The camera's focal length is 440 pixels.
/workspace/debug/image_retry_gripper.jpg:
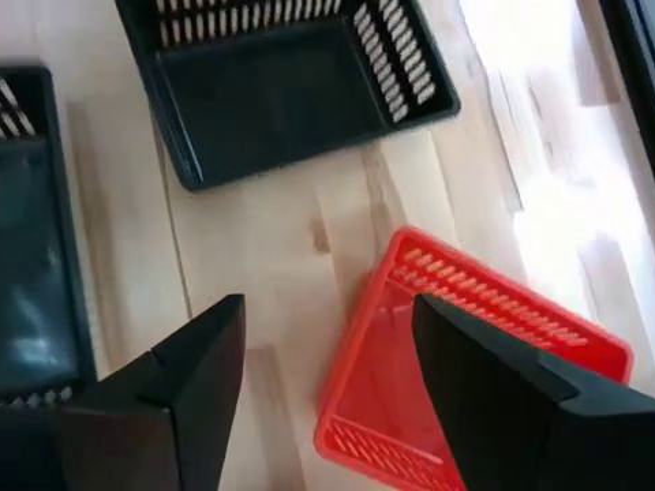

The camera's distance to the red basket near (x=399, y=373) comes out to 26.2 cm.
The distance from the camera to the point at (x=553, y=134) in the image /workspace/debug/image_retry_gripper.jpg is 32.5 cm.
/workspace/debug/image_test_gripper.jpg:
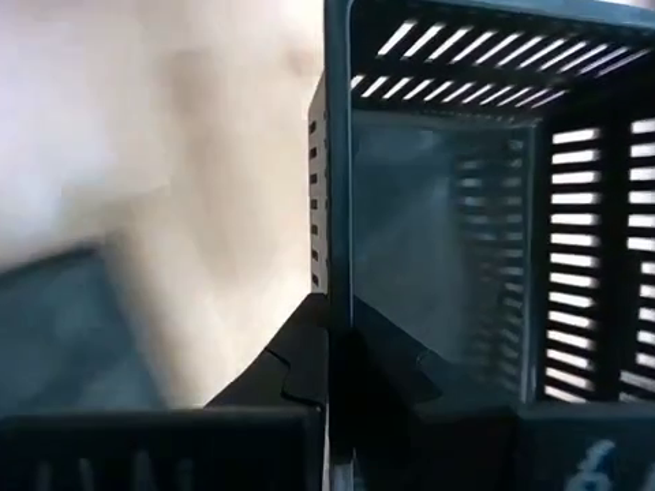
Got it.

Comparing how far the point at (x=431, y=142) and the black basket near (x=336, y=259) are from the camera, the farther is the point at (x=431, y=142).
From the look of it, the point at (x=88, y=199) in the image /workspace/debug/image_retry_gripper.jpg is 22.3 cm from the camera.
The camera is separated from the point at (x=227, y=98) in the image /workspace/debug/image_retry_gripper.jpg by 25.4 cm.
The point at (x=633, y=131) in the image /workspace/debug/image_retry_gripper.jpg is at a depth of 34.8 cm.
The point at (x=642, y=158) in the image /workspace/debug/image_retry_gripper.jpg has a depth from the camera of 34.7 cm.
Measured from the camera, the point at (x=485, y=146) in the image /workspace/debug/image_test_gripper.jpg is 17.8 cm away.
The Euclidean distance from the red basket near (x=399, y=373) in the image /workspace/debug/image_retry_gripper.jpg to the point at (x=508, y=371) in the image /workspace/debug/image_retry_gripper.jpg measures 20.0 cm.
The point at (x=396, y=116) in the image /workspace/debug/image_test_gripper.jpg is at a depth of 16.6 cm.
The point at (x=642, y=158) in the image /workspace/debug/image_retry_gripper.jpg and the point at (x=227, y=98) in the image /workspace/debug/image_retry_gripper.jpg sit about 30.7 cm from each other.
